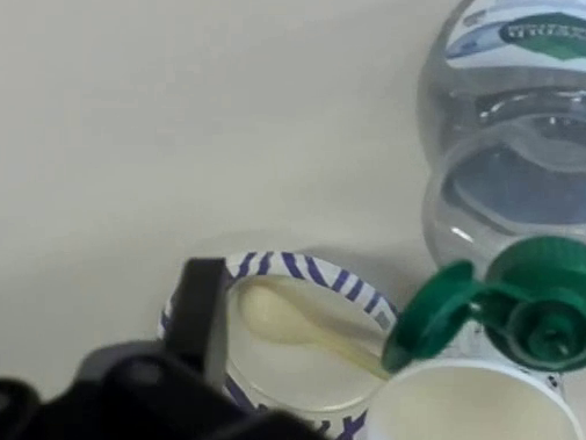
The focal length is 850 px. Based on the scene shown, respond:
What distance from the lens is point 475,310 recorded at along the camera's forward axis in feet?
0.570

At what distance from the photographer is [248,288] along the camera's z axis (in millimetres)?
450

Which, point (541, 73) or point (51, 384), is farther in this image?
point (51, 384)

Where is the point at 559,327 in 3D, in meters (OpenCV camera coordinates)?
(0.053, 0.022, 0.170)

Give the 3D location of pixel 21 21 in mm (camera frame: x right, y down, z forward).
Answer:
(-135, -99, 423)

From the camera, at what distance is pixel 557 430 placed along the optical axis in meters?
0.327

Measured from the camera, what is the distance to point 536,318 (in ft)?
0.565

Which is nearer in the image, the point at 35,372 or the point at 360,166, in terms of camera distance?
the point at 360,166

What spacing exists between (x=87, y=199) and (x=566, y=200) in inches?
12.71

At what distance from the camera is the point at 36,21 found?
42.2 cm

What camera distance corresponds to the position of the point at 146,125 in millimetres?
436

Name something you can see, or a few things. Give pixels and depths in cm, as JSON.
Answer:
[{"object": "patterned bowl", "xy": [304, 358], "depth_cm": 47.3}, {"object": "paper cup", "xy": [474, 423], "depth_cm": 34.2}, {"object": "flip lid", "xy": [433, 316], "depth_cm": 16.5}]

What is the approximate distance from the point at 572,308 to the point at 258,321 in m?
0.301

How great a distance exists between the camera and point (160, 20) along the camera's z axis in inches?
15.96

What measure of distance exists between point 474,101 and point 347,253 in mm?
216

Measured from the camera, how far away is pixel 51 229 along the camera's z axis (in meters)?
0.485

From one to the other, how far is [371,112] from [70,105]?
15.8cm

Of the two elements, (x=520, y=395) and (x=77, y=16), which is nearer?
(x=520, y=395)
